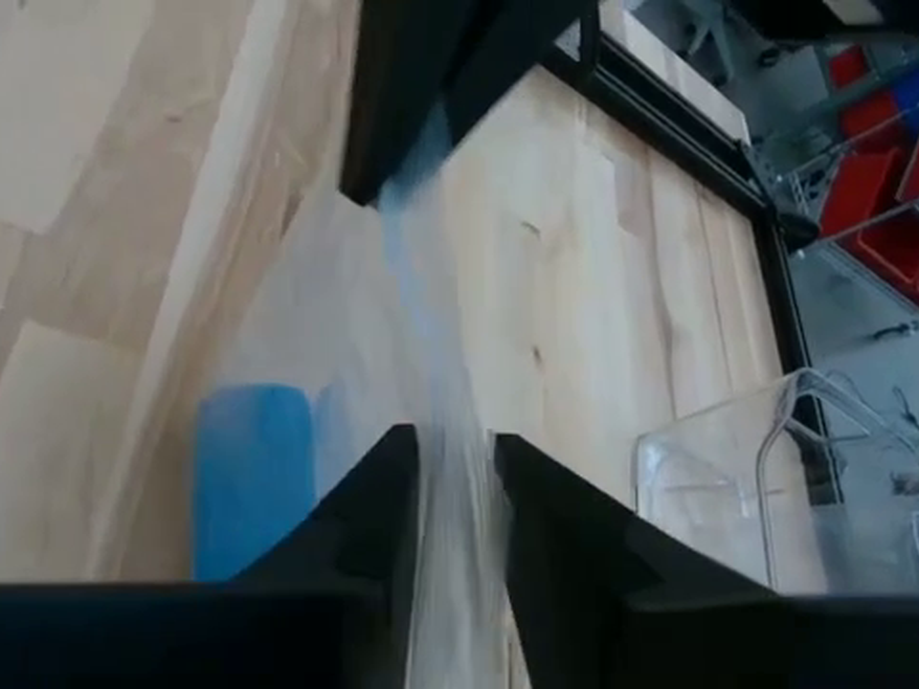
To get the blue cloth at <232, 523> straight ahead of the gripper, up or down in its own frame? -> down
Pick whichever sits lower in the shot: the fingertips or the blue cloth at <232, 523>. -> the blue cloth at <232, 523>
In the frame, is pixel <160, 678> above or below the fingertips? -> below
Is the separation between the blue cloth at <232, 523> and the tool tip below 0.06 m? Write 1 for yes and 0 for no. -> 0
